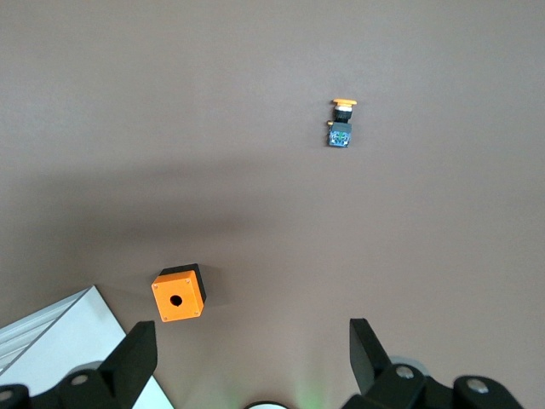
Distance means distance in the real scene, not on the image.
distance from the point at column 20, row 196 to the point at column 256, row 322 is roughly 508 mm
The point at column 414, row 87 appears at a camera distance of 560 mm.
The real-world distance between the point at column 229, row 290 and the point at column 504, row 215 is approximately 548 mm.
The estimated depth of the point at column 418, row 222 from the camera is 622 mm.
